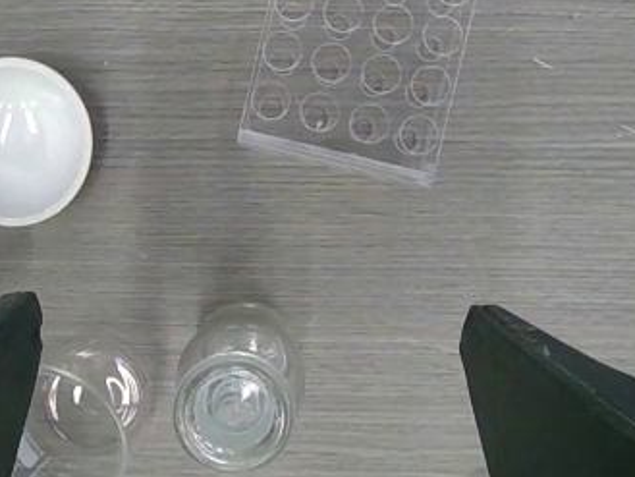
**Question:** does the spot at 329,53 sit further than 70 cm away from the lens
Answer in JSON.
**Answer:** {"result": false}

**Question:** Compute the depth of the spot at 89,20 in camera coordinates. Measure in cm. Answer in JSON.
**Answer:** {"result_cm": 30.7}

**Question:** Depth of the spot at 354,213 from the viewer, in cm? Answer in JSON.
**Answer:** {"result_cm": 31.7}

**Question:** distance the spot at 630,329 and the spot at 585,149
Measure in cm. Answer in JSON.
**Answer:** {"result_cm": 7.8}

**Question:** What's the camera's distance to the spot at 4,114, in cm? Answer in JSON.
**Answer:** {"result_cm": 29.0}

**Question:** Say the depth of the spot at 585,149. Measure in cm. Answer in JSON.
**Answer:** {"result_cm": 32.1}

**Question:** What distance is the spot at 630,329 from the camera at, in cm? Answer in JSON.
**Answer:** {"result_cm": 32.6}

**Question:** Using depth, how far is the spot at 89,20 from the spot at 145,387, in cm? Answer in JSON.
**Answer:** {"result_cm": 15.6}

